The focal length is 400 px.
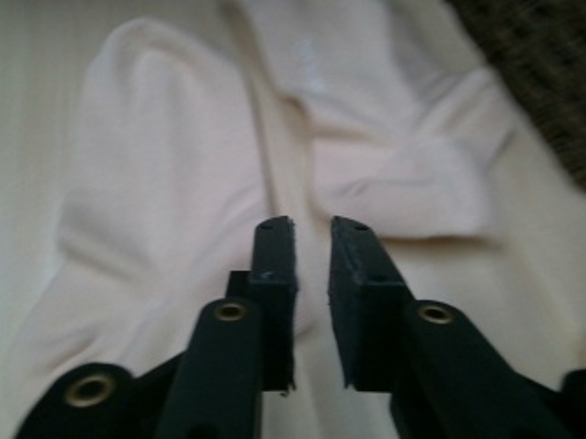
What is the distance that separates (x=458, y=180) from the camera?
17.2cm

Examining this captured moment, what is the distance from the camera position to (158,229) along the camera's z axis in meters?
0.15

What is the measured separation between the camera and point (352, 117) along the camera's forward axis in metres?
0.18

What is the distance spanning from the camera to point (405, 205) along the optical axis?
0.16m

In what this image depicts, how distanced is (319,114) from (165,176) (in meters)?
0.07

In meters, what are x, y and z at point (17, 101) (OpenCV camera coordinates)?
(-0.127, -0.054, 0.175)

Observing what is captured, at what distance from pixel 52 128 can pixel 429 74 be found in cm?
18.0

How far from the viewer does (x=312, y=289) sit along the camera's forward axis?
0.14 metres

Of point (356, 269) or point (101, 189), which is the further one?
point (101, 189)

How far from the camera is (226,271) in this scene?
14.2cm

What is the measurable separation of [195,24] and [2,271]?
0.501 ft

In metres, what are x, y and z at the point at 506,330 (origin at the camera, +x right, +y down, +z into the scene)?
(0.074, 0.038, 0.142)

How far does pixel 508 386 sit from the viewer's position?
2.15 inches

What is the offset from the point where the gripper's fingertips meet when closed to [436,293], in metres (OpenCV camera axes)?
(0.049, 0.020, 0.033)

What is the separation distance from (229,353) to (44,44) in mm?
210

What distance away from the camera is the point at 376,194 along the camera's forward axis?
16.4 cm

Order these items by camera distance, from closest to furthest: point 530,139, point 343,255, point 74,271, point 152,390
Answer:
point 152,390, point 343,255, point 74,271, point 530,139

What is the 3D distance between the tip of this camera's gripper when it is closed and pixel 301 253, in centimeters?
3.7

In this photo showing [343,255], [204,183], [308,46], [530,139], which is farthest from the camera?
[308,46]

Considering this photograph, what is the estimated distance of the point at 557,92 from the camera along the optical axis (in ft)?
0.56

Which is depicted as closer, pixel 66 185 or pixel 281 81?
pixel 66 185

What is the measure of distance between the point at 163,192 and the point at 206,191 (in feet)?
0.06

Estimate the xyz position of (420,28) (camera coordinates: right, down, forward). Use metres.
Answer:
(0.069, -0.104, 0.219)

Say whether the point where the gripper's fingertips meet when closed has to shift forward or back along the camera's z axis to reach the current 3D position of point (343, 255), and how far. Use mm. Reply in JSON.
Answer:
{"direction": "back", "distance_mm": 23}

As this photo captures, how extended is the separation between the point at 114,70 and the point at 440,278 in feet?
0.57

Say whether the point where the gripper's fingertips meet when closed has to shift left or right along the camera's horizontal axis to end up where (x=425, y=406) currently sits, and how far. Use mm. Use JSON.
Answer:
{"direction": "right", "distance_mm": 18}

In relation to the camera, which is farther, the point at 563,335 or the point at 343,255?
the point at 563,335
